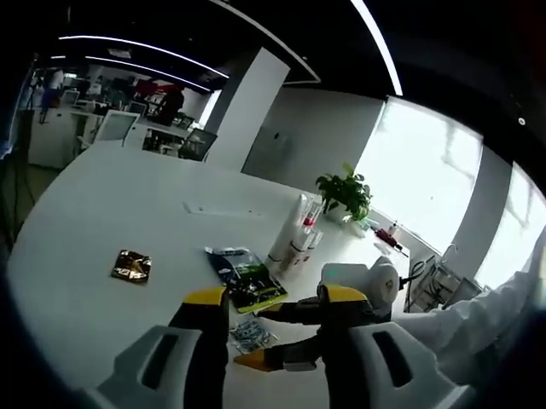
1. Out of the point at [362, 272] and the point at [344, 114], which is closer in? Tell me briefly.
The closer one is the point at [362, 272].
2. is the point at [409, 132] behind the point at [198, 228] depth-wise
yes
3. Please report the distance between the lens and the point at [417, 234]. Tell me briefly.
Around 1.81 m.
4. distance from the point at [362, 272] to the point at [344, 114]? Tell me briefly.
roughly 3.12 m
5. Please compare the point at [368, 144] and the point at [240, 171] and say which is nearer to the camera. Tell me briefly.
That's the point at [368, 144].
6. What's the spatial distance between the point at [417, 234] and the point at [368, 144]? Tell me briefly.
approx 1.49 m
